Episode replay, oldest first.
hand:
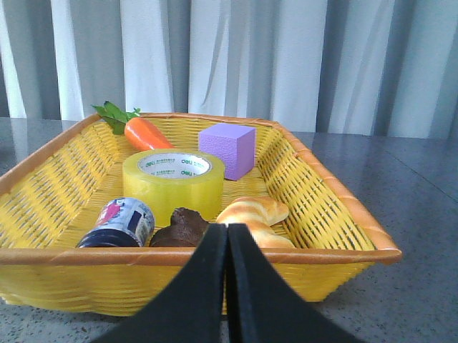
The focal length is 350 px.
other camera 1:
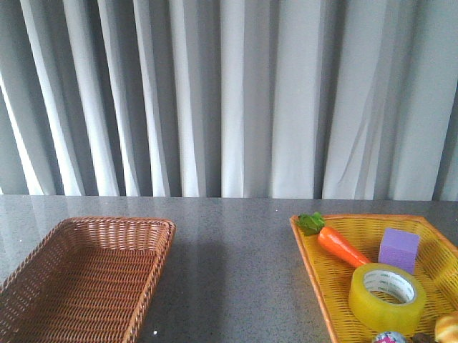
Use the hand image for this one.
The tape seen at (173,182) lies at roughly 34.4 cm from the camera.
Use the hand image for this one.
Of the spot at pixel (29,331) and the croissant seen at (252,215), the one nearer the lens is the spot at pixel (29,331).
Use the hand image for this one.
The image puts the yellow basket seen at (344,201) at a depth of 29.9 cm.
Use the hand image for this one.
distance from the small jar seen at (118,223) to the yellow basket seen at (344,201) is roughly 18.3 cm
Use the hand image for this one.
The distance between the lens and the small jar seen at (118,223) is 26.3 cm.
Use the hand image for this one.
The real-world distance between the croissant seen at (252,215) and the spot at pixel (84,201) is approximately 19.3 cm.
